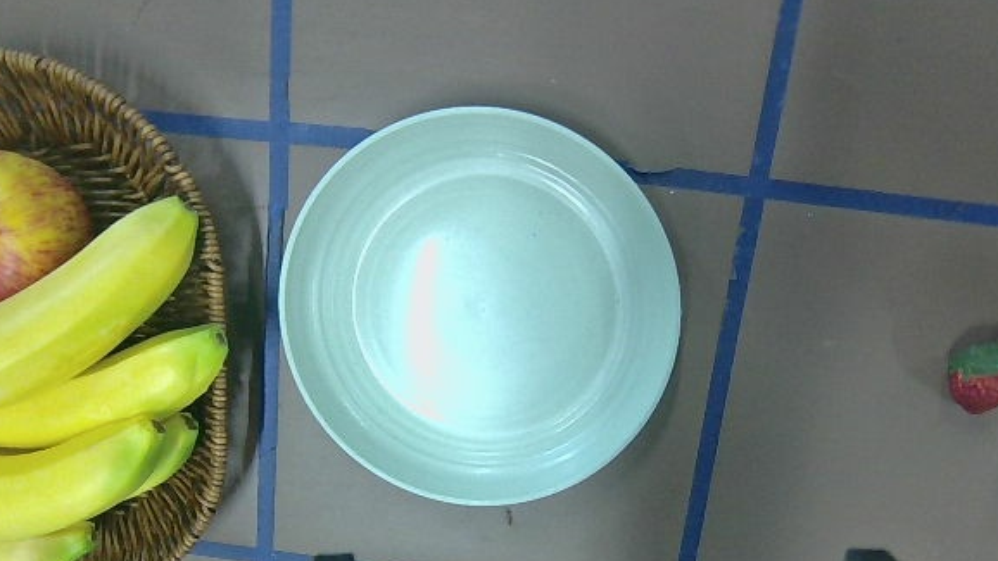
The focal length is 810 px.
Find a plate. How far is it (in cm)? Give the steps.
Position in the image: (479, 299)
Endpoints: (280, 306), (679, 306)
Size in the image = 679 − 280 = 399 px
Real size ≈ 19.6 cm
Depth = focal length × real size ÷ size in the image = 810 × 19.6 ÷ 399 = 39.8 cm
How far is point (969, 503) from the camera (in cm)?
43.7
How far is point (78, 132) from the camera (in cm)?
39.4
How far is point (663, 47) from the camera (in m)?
0.383
